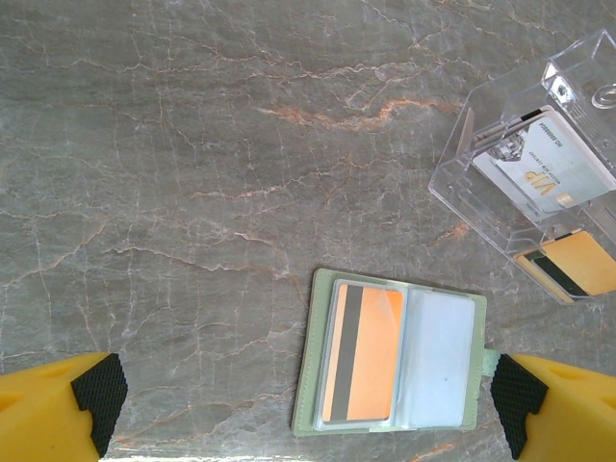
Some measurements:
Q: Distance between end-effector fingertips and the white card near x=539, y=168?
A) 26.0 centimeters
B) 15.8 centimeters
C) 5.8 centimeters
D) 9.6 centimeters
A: A
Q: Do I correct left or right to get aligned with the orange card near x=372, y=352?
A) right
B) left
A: A
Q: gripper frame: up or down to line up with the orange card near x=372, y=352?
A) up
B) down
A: B
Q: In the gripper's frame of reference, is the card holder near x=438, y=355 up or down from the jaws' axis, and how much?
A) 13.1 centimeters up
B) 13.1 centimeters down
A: B
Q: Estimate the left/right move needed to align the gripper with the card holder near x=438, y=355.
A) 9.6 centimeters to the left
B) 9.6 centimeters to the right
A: B
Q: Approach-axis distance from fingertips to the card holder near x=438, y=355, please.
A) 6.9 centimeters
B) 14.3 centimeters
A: B
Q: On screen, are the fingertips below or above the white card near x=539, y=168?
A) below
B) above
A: A
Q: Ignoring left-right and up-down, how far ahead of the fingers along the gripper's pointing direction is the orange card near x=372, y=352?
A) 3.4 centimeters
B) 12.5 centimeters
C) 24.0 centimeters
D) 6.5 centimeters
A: B
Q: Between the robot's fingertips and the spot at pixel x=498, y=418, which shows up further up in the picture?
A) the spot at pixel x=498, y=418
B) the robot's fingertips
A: B
